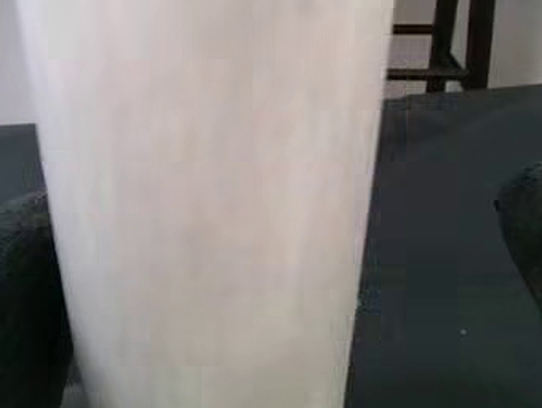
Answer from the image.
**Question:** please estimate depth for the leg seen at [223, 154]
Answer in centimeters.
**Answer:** approximately 5.5 cm

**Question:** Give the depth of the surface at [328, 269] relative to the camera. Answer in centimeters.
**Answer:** approximately 6.6 cm

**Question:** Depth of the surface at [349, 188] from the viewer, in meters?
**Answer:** approximately 0.063 m

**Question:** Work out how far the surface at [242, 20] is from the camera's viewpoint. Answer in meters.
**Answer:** approximately 0.049 m

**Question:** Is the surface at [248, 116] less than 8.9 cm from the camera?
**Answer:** yes

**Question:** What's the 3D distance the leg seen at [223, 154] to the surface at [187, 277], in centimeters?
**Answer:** approximately 1.3 cm

